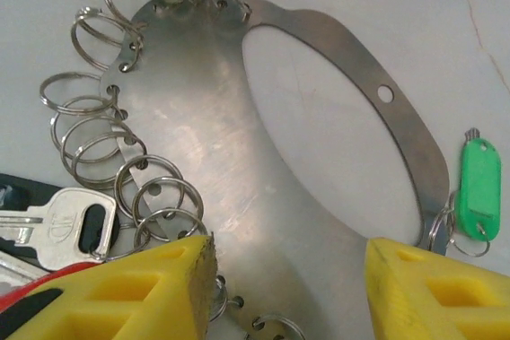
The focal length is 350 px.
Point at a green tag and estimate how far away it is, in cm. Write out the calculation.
Pixel: (478, 201)
Endpoints: (476, 239), (480, 137)
Size in the image = √((480 − 476)² + (239 − 137)²) = 102 px
Real size ≈ 4.9 cm
Depth = focal length × real size ÷ size in the image = 350 × 4.9 ÷ 102 = 16.8 cm
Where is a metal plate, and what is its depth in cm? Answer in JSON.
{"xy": [288, 257], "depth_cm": 13.2}
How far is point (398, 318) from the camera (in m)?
0.070
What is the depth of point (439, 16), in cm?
19.0
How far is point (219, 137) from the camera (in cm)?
13.6
